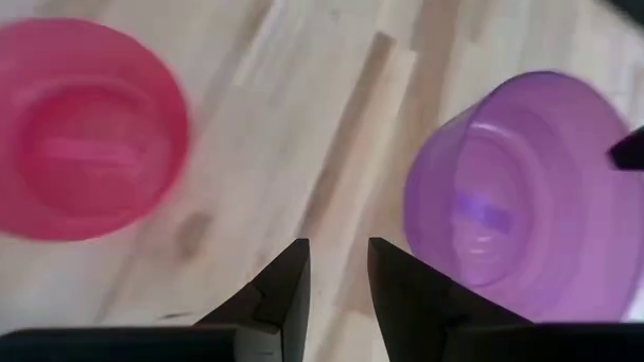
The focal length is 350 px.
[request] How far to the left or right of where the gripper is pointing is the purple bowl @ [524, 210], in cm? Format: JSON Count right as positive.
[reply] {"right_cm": 10.3}
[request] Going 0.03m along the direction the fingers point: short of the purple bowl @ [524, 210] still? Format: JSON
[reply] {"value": true}
